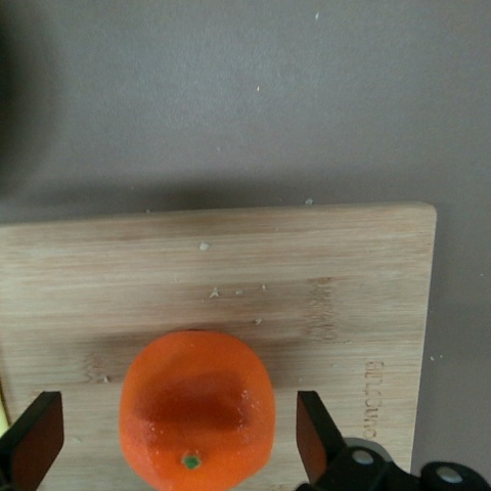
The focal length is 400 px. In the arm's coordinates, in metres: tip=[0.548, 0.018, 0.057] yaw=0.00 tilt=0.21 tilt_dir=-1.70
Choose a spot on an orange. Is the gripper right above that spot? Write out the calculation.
Orange: pixel (196, 414)
Going straight down, the gripper lands at: (180, 399)
Gap right in the picture ≈ 0.006 m
Gap up in the picture ≈ -0.004 m
Picture right, in the arm's axes = (cos(yaw), sin(yaw)) = (cos(0.00), sin(0.00)) = (1.000, 0.000)
Picture up, in the arm's axes = (-sin(yaw), cos(yaw)) = (0.000, 1.000)
Move = gap right * picture right + gap up * picture up = 0.006 * (1.000, 0.000) + (-0.004) * (0.000, 1.000) = (0.006, -0.004) m
New position = tip + move = (0.548, 0.018) + (0.006, -0.004) = (0.554, 0.014) m
Length of the move = sqrt(0.006^2 + (-0.004)^2) = 0.007 m
Lined up (within 0.02 m)? 0.007 < 0.02, so yes
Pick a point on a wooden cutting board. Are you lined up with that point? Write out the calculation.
Wooden cutting board: pixel (321, 286)
Going straight down, the gripper lands at: (180, 399)
Gap right in the picture ≈ 0.069 m
Gap up in the picture ≈ 0.029 m
Picture right, in the arm's axes = (cos(yaw), sin(yaw)) = (cos(0.00), sin(0.00)) = (1.000, 0.000)
Picture up, in the arm's axes = (-sin(yaw), cos(yaw)) = (0.000, 1.000)
Move = gap right * picture right + gap up * picture up = 0.069 * (1.000, 0.000) + 0.029 * (0.000, 1.000) = (0.069, 0.029) m
New position = tip + move = (0.548, 0.018) + (0.069, 0.029) = (0.617, 0.047) m
Length of the move = sqrt(0.069^2 + 0.029^2) = 0.075 m
Lined up (within 0.02 m)? 0.075 >= 0.02, so no
